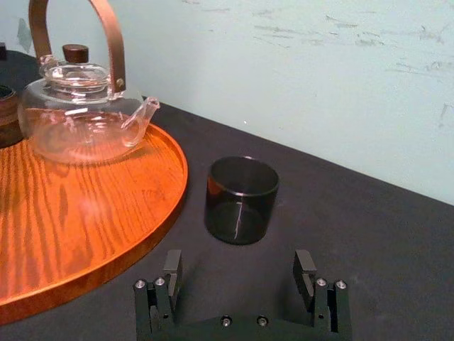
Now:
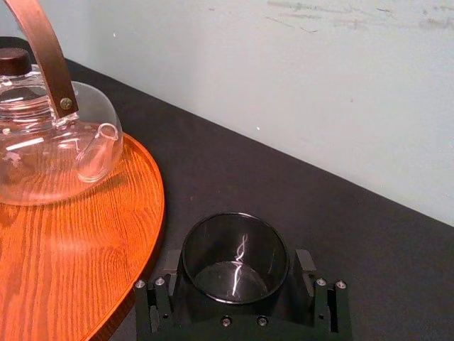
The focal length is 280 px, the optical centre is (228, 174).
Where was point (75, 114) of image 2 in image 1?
[122, 93]
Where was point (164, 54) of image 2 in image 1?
[168, 65]
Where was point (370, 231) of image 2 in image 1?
[334, 184]
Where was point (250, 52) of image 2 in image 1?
[240, 62]
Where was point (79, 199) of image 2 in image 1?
[115, 162]
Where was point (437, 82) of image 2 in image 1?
[369, 80]
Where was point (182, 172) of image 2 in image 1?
[191, 149]
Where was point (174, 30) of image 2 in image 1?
[179, 45]
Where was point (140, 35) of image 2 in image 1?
[147, 50]
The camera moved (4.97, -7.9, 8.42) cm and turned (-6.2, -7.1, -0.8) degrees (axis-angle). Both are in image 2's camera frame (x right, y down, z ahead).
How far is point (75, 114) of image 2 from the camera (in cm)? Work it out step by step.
Same point in image 1: (122, 93)
Lens distortion: small
Without the rotation = (122, 93) rotated by (6.2, 7.1, 0.8) degrees = (158, 62)
Disparity in x = 158 - 75 = 83 px
Pixels from centre = 158 - 228 = -70 px
Depth = (focal length × move right - pixels from centre × move ahead) / disparity = (280 × 4.97 - (-70) × 8.42) / 83 = (1391.6 - (-589.4)) / 83 = 1981 / 83 = 23.9 cm
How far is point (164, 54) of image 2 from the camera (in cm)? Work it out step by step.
Same point in image 1: (168, 65)
Lens distortion: small
Without the rotation = (168, 65) rotated by (6.2, 7.1, 0.8) degrees = (203, 30)
Disparity in x = 203 - 164 = 39 px
Pixels from centre = 203 - 228 = -25 px
Depth = (focal length × move right - pixels from centre × move ahead) / disparity = (280 × 4.97 - (-25) × 8.42) / 39 = (1391.6 - (-210.5)) / 39 = 1602.1 / 39 = 41.1 cm
